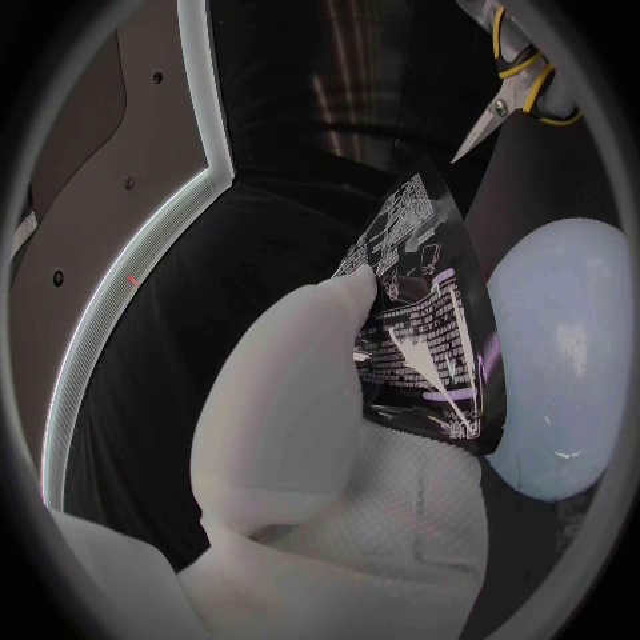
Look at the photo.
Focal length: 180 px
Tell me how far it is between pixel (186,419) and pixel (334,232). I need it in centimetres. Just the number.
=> 105.1
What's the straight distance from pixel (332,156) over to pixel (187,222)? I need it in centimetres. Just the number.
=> 109.7
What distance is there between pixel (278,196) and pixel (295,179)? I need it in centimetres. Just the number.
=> 17.2
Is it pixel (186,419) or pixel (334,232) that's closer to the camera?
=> pixel (186,419)
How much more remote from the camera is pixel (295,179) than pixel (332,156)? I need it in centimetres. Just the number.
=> 19.4
